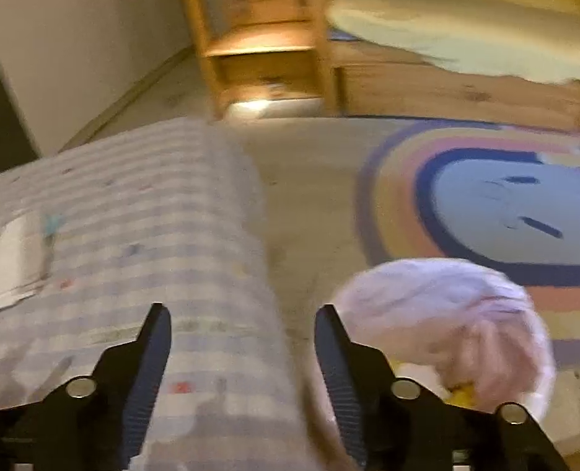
distance camera the rainbow rug at x=547, y=220
(in m) 0.832 m
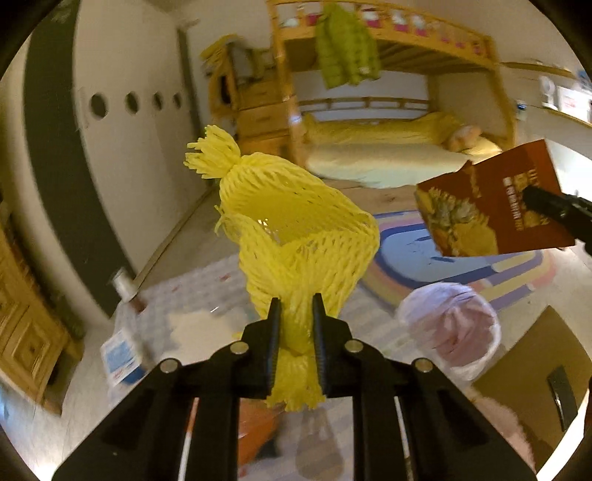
distance camera point x=382, y=124
(in m) 2.182 m
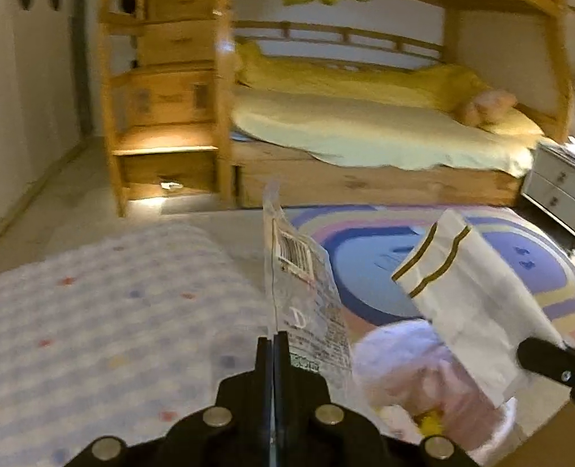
distance camera point x=239, y=220
(in m) 1.332 m
